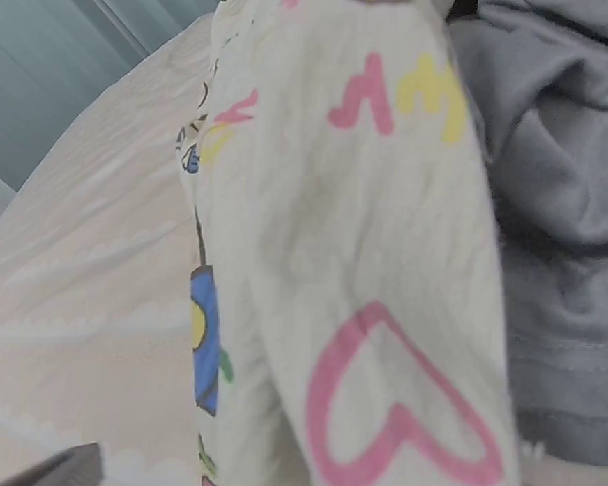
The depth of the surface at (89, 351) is 7.4 in.
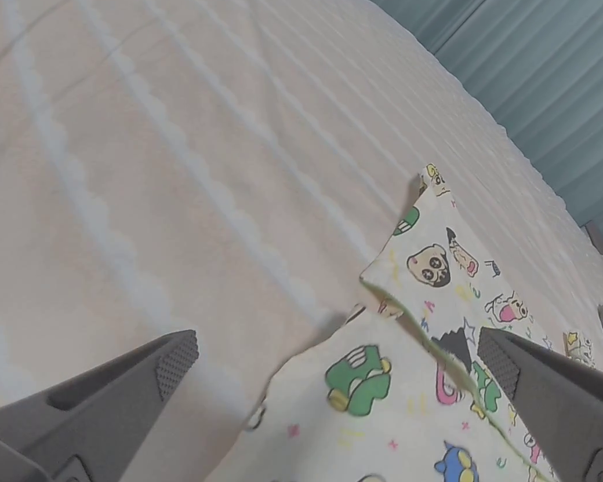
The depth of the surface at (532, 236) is 20.3 in.
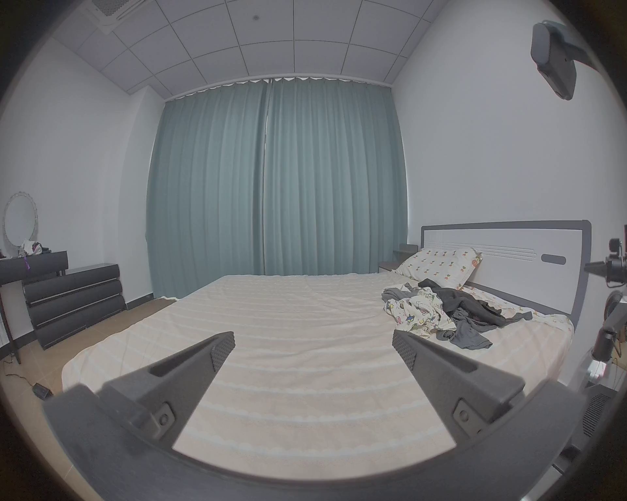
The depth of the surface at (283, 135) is 66.2 in.
